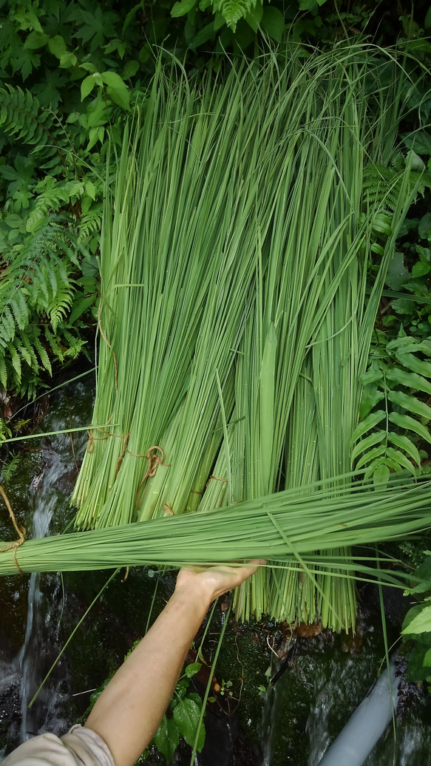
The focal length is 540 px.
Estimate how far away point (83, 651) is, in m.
1.257
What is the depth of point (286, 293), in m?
0.956
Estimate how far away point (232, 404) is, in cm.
101.6
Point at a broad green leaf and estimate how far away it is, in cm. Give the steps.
Pixel: (189, 722)
Edges: (182, 699), (199, 751)
Size in pixels = sqrt((199 - 182)^2 + (751 - 699)^2) = 55 px
Actual size: about 11.0 cm
Distance from the camera = focal length * actual size / size in pixels = 540 * 11.0 / 55 = 108.0 cm
